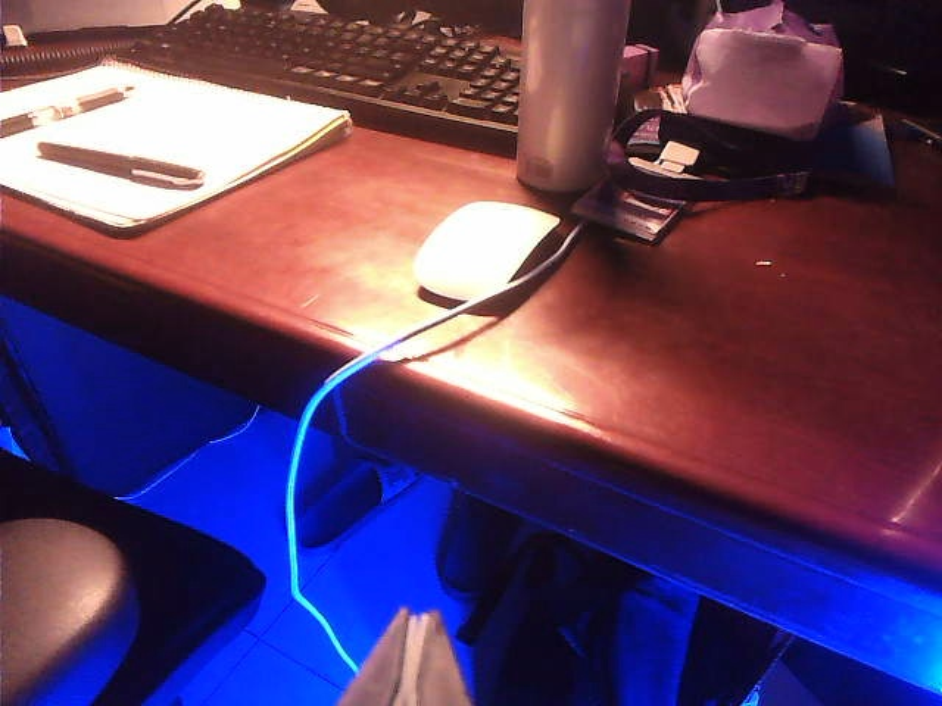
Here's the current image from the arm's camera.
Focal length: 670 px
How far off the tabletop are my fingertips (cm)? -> 11.1
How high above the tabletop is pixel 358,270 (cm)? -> 0.0
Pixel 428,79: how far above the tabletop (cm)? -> 2.4
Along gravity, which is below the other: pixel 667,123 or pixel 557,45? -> pixel 667,123
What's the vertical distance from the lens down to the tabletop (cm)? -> 20.0
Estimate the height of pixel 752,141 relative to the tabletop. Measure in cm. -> 1.7
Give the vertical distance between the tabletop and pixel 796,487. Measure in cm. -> 0.0
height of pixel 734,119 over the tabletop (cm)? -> 2.6
